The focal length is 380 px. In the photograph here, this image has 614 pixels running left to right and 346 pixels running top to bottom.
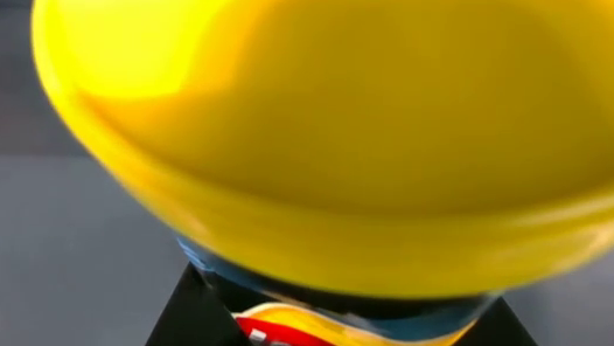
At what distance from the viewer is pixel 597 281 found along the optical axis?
24.7 centimetres

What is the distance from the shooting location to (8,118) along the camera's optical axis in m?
0.27

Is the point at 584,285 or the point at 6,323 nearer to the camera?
the point at 6,323

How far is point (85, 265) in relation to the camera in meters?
0.22

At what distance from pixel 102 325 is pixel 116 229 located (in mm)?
58

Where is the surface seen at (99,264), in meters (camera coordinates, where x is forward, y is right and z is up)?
(0.225, -0.124, -0.055)

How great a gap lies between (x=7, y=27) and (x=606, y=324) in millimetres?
493

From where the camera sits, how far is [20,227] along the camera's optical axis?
233 millimetres

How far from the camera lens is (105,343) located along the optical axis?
20.3 cm

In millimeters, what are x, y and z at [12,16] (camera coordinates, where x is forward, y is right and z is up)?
(331, -258, 137)

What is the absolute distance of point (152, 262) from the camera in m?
0.23

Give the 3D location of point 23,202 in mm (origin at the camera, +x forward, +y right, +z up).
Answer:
(241, -183, -19)

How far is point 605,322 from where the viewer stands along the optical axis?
23.4cm

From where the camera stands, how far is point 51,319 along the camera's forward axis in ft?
0.68

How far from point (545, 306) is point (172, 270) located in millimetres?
225

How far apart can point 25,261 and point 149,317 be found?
0.282 feet

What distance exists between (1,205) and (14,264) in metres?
0.04

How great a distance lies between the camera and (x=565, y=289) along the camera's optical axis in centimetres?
24.3

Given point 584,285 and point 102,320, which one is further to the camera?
point 584,285

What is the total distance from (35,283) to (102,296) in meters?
0.04
